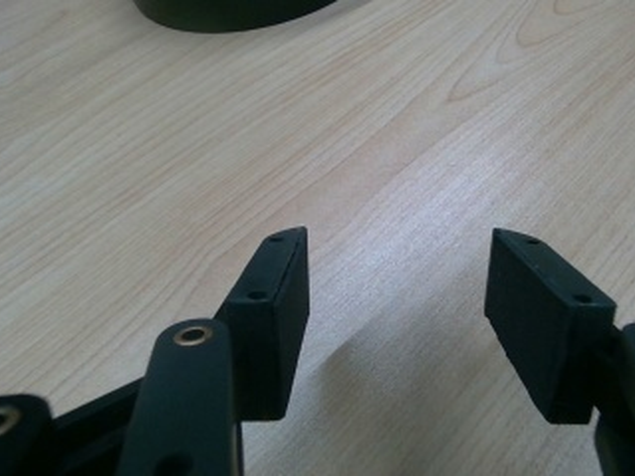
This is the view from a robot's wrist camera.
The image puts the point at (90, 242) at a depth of 0.158 metres.
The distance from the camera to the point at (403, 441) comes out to 0.103 metres.
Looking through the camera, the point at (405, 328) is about 0.119 metres away.
